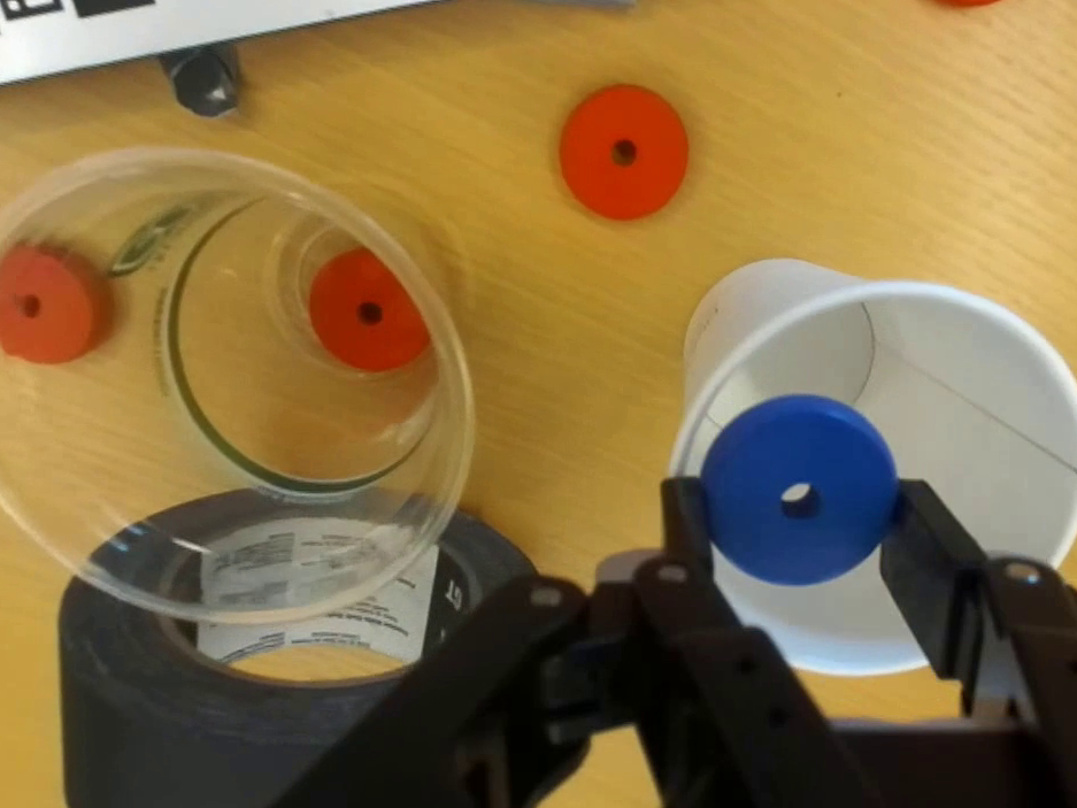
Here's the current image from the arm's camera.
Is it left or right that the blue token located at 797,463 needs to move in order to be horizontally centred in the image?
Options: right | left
left

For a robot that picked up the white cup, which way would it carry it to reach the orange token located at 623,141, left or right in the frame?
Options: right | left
left

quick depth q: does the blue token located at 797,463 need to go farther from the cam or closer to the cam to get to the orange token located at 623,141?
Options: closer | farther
farther

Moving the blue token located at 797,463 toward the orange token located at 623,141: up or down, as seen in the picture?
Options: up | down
up

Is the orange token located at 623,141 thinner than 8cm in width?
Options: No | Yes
Yes

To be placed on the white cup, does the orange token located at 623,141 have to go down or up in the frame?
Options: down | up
down

